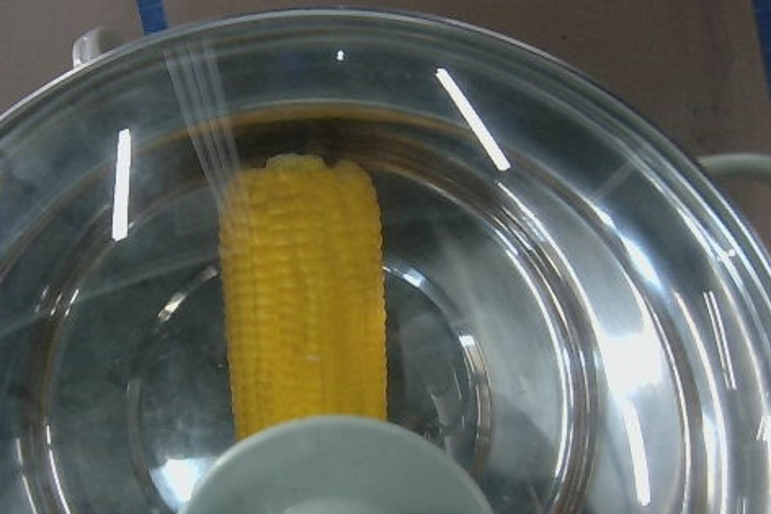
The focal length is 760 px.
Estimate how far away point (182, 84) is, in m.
0.19
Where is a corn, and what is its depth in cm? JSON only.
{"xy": [301, 257], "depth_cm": 22.0}
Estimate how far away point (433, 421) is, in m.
0.29
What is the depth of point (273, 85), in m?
0.20
